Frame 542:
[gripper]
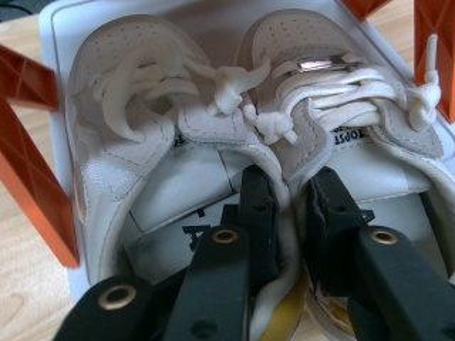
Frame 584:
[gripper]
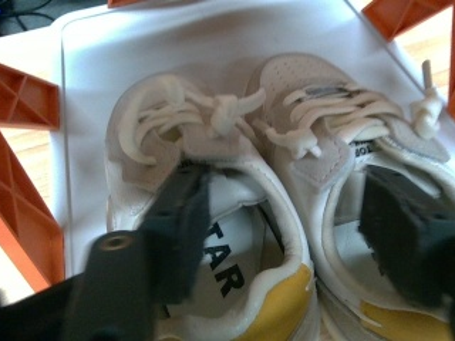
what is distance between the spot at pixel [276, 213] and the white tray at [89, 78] About 19.1 centimetres, straight-line.
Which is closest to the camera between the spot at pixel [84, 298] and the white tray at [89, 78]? The spot at pixel [84, 298], it seems.
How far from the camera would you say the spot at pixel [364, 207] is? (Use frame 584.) Around 9.2 centimetres.
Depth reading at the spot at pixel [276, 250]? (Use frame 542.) Its depth is about 8.8 centimetres.
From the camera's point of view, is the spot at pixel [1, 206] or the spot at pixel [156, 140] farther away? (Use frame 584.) That would be the spot at pixel [1, 206].
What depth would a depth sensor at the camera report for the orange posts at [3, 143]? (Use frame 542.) I'd say 14.1 centimetres.
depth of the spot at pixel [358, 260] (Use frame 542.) Estimated at 6.7 centimetres.
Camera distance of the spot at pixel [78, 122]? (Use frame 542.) 10.9 centimetres from the camera.
